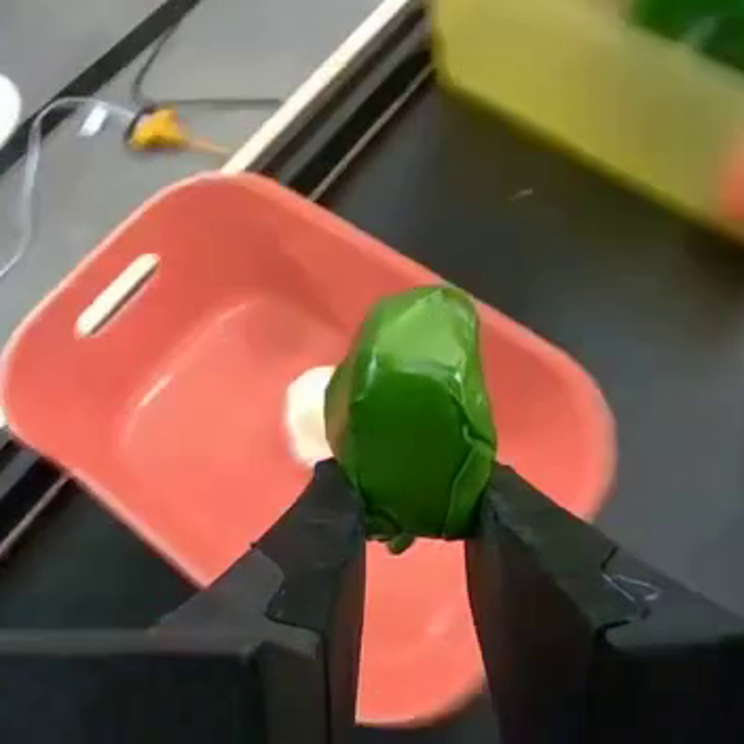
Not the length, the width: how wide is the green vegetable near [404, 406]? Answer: Around 2.2 centimetres
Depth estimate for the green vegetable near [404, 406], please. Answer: Around 8.6 centimetres
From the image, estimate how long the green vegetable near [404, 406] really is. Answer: Around 3.3 centimetres
